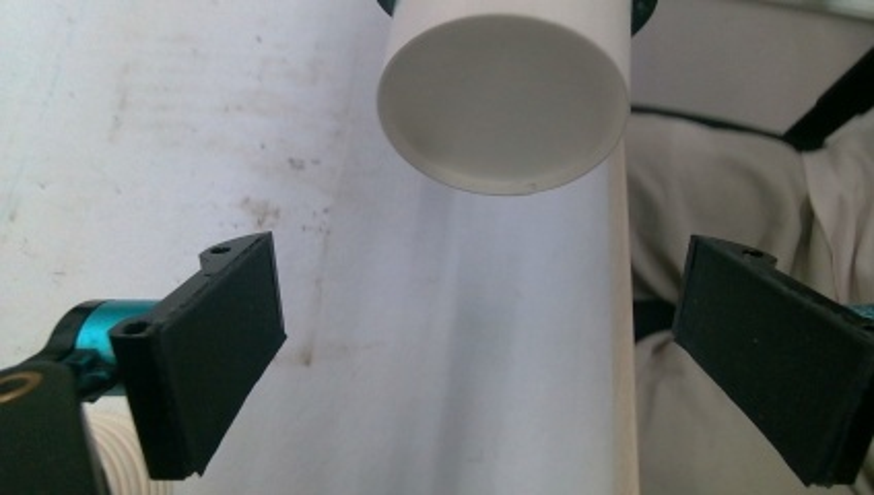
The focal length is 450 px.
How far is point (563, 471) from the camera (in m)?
0.195
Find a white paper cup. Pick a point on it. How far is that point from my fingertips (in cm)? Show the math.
Where the fingertips would meet: pixel (475, 277), depth ≈ 11.4 cm
White paper cup: pixel (501, 104), depth ≈ 12.1 cm
Forward = object depth - fingertip depth = 12.1 - 11.4 = 0.7 cm
Right of the fingertips ≈ 0.8 cm
Down from the fingertips ≈ -4.6 cm
Distance = √(forward² + right² + down²) = √(0.7² + 0.8² + (-4.6)²) = 4.7 cm
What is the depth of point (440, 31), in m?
0.108
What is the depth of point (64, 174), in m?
0.224
